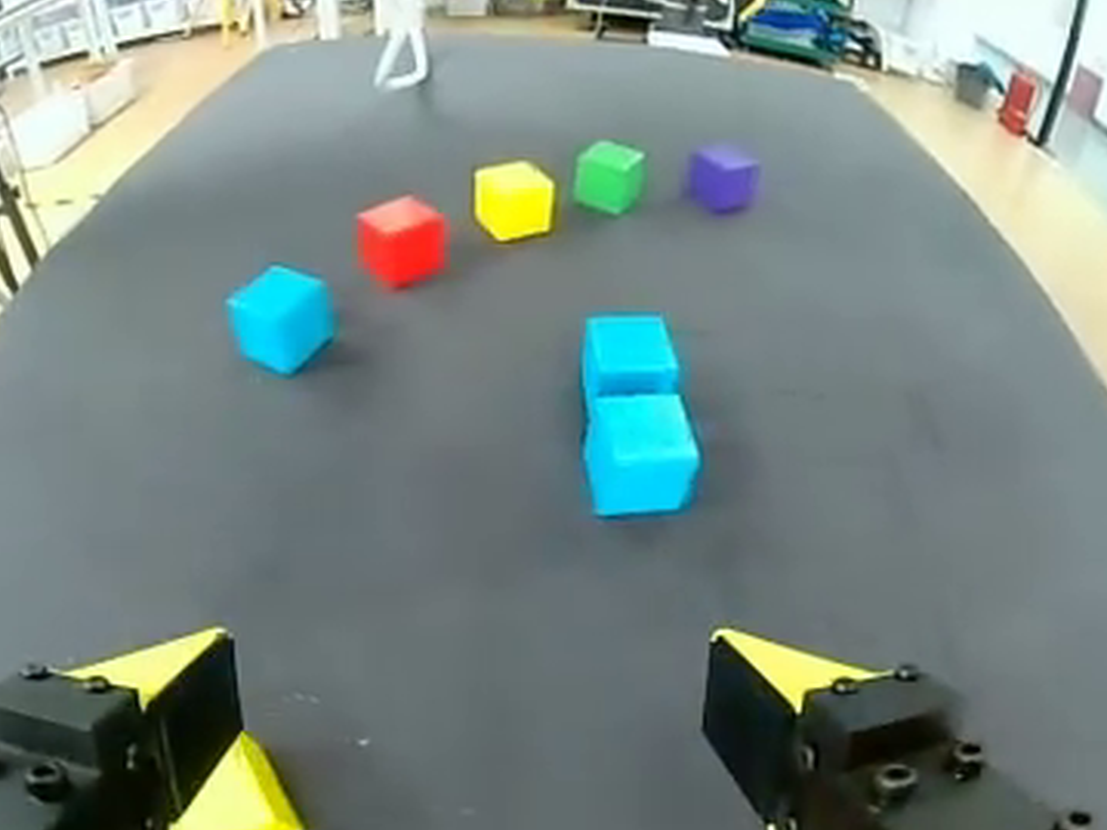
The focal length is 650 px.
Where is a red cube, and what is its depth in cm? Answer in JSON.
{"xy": [402, 236], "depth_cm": 29.1}
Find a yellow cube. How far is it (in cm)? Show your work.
Position in the image: (513, 189)
Opposite edges: (476, 200), (553, 200)
Size in the image = 553 - 476 = 77 px
Actual size: about 4.0 cm
Distance from the camera = focal length * actual size / size in the image = 650 * 4.0 / 77 = 33.8 cm
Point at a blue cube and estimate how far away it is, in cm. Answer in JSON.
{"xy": [279, 313], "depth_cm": 24.7}
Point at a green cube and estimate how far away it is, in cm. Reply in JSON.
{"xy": [609, 186], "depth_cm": 34.9}
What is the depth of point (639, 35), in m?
3.118
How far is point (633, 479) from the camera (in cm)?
20.6
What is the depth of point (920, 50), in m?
3.389
